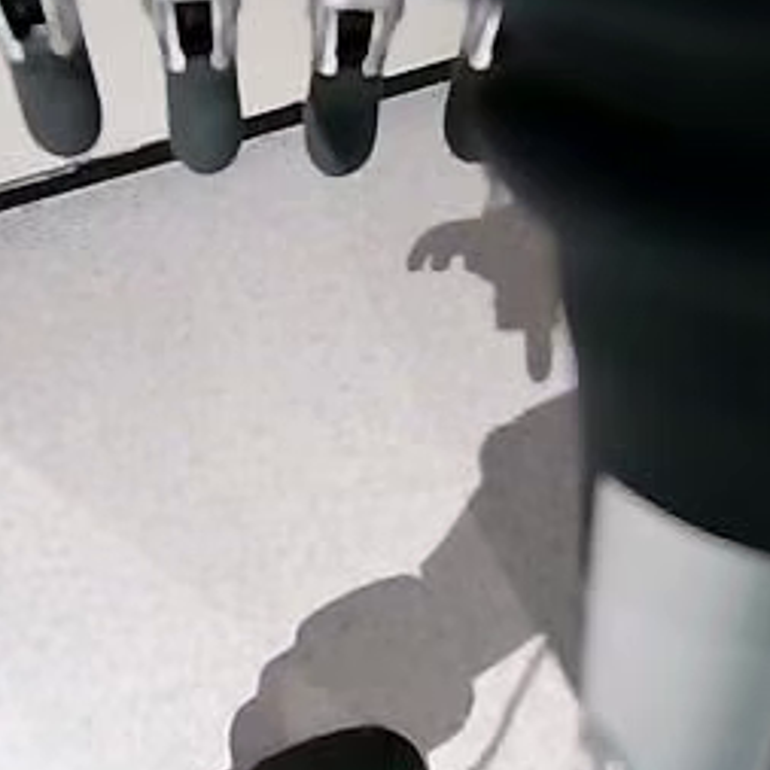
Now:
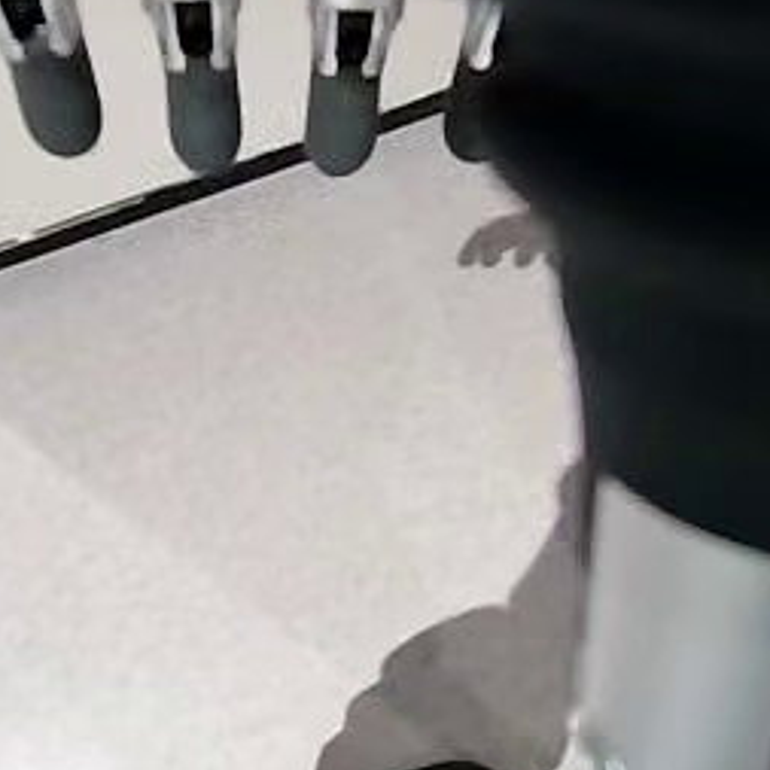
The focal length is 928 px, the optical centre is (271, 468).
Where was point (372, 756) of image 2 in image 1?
[285, 720]
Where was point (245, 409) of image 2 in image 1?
[172, 380]
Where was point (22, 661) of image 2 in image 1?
out of view
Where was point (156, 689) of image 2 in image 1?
[74, 654]
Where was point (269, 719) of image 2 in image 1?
[186, 685]
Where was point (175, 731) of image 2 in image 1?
[91, 696]
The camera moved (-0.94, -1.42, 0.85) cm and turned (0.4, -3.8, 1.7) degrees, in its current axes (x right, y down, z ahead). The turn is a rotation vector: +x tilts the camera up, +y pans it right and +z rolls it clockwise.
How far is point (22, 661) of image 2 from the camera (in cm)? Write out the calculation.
Match in image 1: out of view, so can't triangulate
Depth by eye ≈ 59.0 cm
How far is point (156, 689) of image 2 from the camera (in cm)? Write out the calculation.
Match in image 1: (74, 654)
Lens distortion: small
Corrected for the turn = (74, 654) rotated by (-0.4, 3.8, -1.7) degrees = (143, 663)
Disparity in y = 663 - 689 = -26 px
Pixels from centre = 663 - 468 = 195 px
Depth = (focal length * move down - pixels from centre * move ahead) / disparity = (928 * (-1.42) - 195 * 0.85) / (-26) = (-1317.76 - 165.75) / (-26) = -1483.51 / (-26) = 57.1 cm
